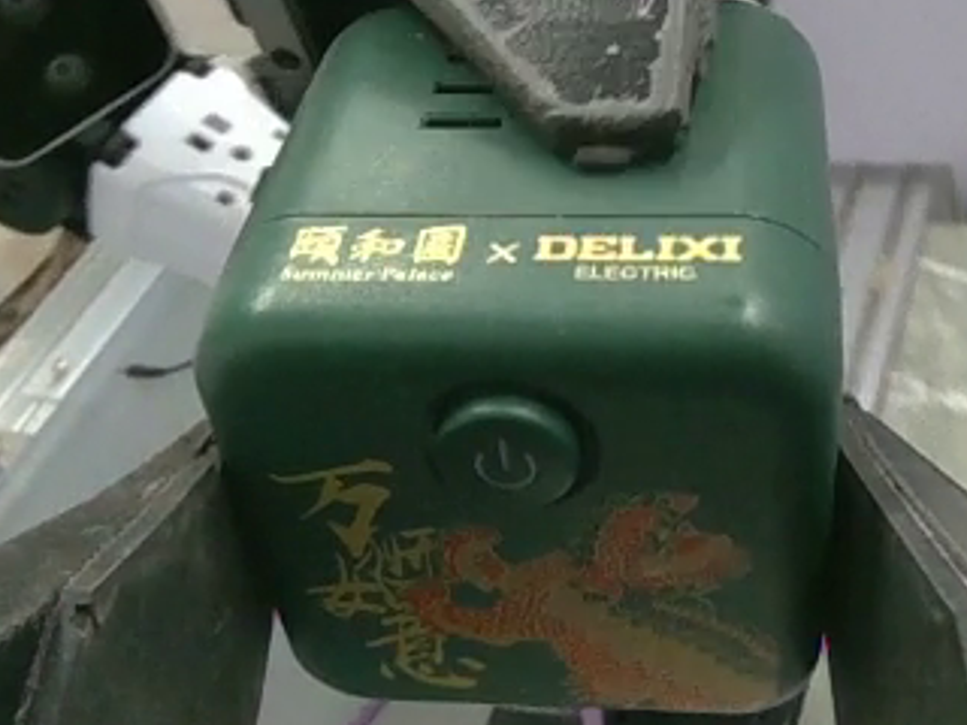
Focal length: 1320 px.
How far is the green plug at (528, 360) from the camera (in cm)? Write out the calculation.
Physical size ≈ 5.4 cm
Edge pixels: (197, 360), (838, 360)
Size in pixels = 838 − 197 = 641 px
Depth = focal length × physical size ÷ size in pixels = 1320 × 5.4 ÷ 641 = 11.1 cm
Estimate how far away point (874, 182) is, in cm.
73.9
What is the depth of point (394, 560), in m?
0.124
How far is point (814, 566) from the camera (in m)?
0.123
